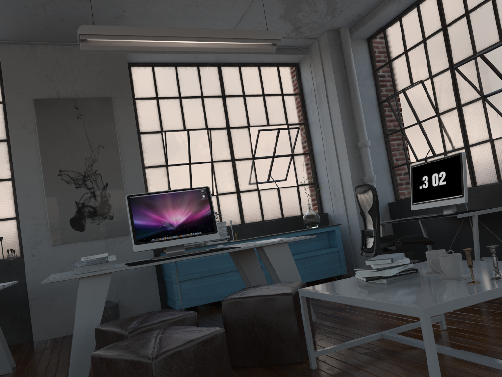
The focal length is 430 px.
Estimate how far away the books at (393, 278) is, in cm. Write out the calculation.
Endpoints: (369, 283), (418, 271)
True size ≈ 26.9 cm
Size in the image = √((418 - 369)² + (283 - 271)²) = 50 px
Distance from the camera = focal length × true size / size in the image = 430 × 26.9 / 50 = 231.3 cm
